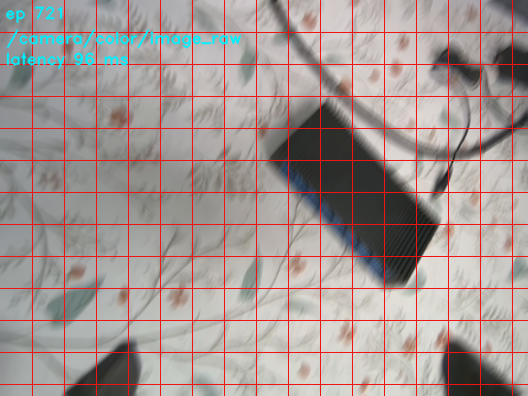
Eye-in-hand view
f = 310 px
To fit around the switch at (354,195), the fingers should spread 6.9 centimeters.
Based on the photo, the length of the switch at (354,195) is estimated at 13.9 centimeters.
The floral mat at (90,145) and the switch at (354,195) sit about 19.6 centimeters from each other.
